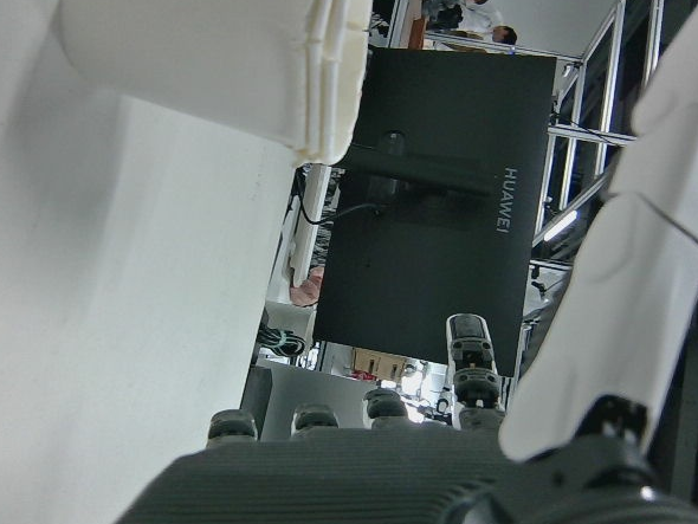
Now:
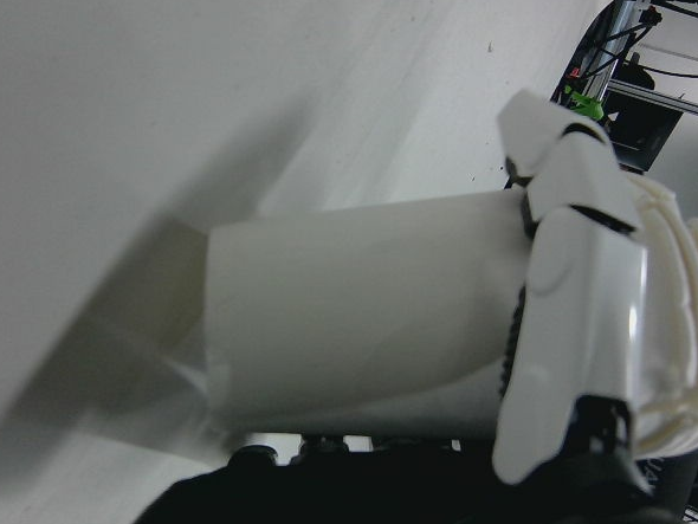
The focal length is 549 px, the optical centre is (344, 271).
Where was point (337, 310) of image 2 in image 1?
out of view
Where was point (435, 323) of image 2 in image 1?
out of view
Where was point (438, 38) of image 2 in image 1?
out of view
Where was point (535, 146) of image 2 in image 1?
out of view
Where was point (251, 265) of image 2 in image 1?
out of view
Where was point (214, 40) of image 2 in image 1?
out of view
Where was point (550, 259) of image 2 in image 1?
out of view
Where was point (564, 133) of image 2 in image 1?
out of view
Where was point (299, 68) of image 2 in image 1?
out of view
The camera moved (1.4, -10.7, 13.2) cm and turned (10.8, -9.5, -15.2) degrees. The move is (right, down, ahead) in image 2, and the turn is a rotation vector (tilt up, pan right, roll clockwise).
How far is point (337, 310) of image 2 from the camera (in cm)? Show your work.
In image 1: out of view, so can't triangulate
Depth ≈ 11.4 cm
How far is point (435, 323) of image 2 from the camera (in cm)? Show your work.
In image 1: out of view, so can't triangulate
Depth ≈ 11.1 cm
